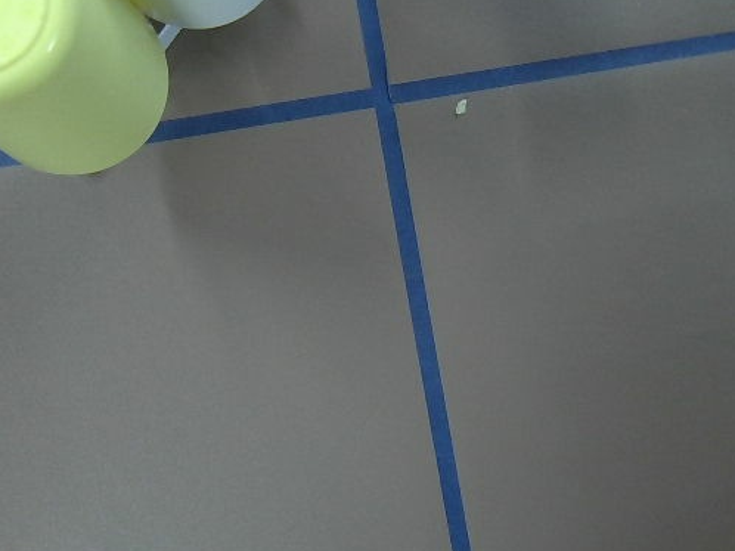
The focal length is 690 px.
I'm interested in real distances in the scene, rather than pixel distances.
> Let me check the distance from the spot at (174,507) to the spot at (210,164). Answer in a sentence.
Measured point to point, the spot at (174,507) and the spot at (210,164) are 17.4 centimetres apart.
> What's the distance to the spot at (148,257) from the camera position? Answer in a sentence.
Looking through the camera, the spot at (148,257) is about 34.6 centimetres away.
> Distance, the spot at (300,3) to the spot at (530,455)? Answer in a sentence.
The distance from the spot at (300,3) to the spot at (530,455) is 25.9 centimetres.
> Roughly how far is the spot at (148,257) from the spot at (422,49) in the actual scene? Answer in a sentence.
Going straight from the spot at (148,257) to the spot at (422,49) covers 17.3 centimetres.
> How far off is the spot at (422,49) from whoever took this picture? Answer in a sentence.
The spot at (422,49) lies at roughly 35.1 centimetres from the camera.
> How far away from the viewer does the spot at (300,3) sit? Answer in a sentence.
The spot at (300,3) has a depth from the camera of 34.8 centimetres.
